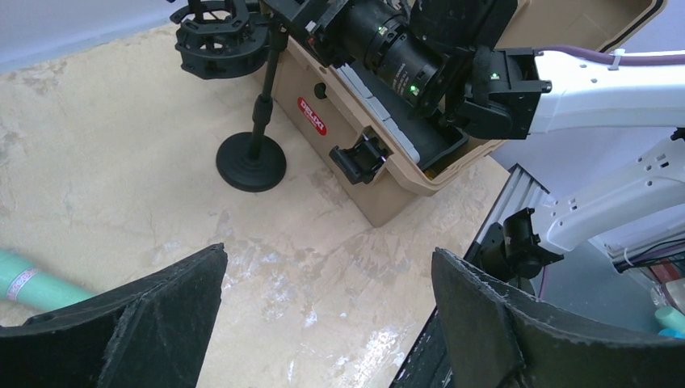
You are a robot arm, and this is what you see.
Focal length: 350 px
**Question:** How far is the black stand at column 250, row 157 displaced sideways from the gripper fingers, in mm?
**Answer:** Roughly 144 millimeters to the left.

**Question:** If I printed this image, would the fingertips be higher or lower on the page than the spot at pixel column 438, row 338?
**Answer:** In the image, the fingertips appear higher than the spot at pixel column 438, row 338.

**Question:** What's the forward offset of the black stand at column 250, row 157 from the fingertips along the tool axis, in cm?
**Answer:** The black stand at column 250, row 157 is 33.1 centimeters ahead.

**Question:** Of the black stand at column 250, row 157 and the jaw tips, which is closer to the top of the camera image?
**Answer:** The black stand at column 250, row 157 is closer to the top edge than the jaw tips.

